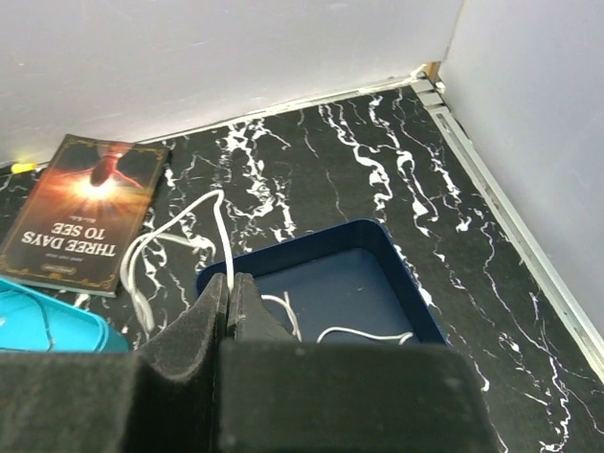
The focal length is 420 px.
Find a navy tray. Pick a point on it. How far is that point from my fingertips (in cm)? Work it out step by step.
Where the fingertips would meet: pixel (231, 283), depth ~ 14.9 cm
Navy tray: pixel (338, 268), depth ~ 42.7 cm
Forward = object depth - fingertip depth = 42.7 - 14.9 = 27.8 cm
Right of the fingertips ~ 9.5 cm
Down from the fingertips ~ 1.8 cm
Straight-line distance = sqrt(forward**2 + right**2 + down**2) = sqrt(27.8**2 + 9.5**2 + 1.8**2) = 29.4 cm
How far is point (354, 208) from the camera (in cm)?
46.9
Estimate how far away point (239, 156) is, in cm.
52.7
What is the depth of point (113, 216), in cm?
48.4
